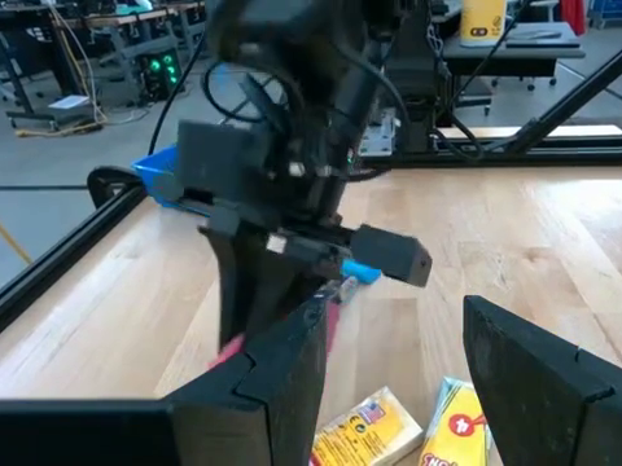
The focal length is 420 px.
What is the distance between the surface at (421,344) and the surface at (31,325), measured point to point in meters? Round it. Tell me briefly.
The distance of the surface at (421,344) from the surface at (31,325) is about 0.32 m.
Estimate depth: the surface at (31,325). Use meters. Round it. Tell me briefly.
The surface at (31,325) lies at roughly 0.37 m from the camera.
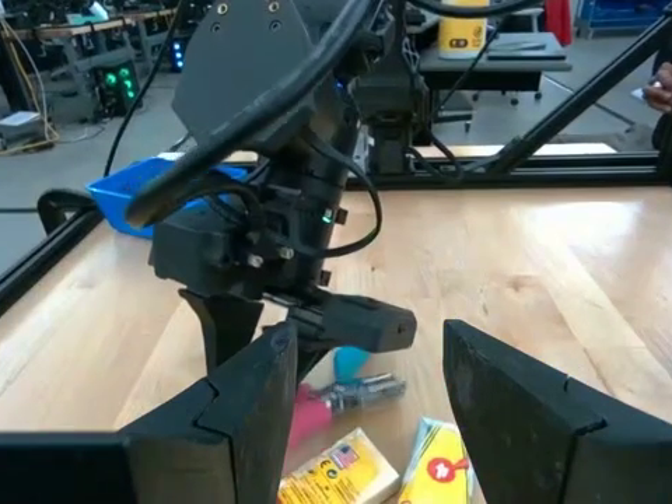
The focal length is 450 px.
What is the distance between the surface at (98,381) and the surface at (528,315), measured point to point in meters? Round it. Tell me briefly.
The distance of the surface at (98,381) from the surface at (528,315) is about 0.33 m.
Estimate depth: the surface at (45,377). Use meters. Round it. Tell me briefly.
The surface at (45,377) lies at roughly 0.32 m from the camera.
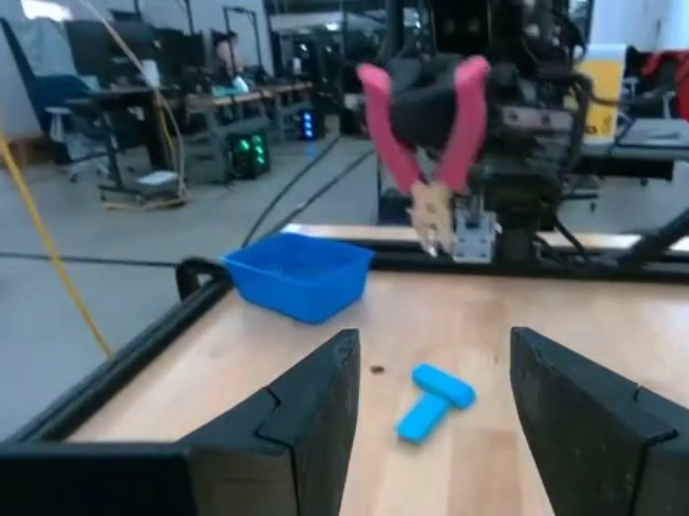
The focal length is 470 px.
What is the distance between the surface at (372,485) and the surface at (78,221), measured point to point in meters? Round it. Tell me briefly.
The distance of the surface at (372,485) from the surface at (78,221) is about 4.13 m.
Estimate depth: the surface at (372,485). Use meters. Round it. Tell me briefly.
The surface at (372,485) lies at roughly 0.31 m from the camera.
